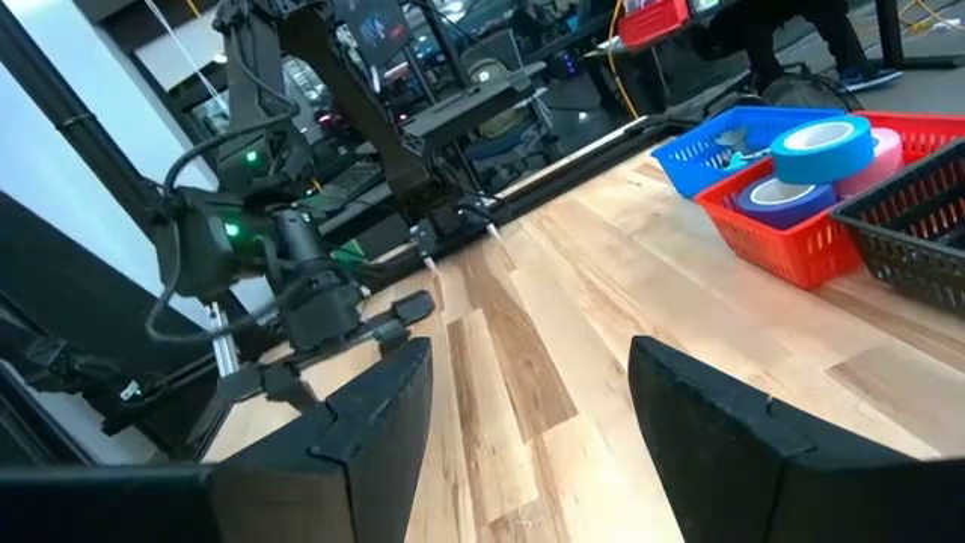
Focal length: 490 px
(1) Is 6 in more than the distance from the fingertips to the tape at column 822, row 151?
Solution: Nope.
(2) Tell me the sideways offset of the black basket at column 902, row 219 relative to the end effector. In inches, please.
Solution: right 9.6
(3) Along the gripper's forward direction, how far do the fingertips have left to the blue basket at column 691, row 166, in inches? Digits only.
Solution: 15.2
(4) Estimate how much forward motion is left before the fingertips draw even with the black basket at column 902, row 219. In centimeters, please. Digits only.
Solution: 19.6
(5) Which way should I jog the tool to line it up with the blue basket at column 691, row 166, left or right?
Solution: right
